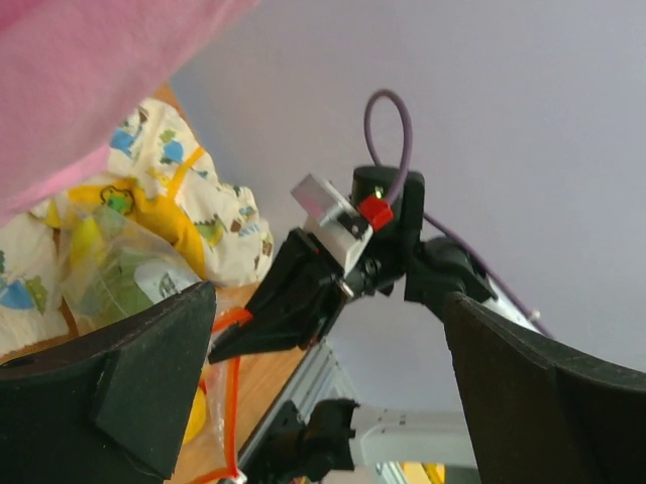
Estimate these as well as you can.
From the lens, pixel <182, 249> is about 51.4 centimeters away.
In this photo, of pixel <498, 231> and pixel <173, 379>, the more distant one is pixel <498, 231>.
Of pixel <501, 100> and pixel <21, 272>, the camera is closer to pixel <21, 272>.
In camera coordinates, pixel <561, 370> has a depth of 7.4 centimeters.
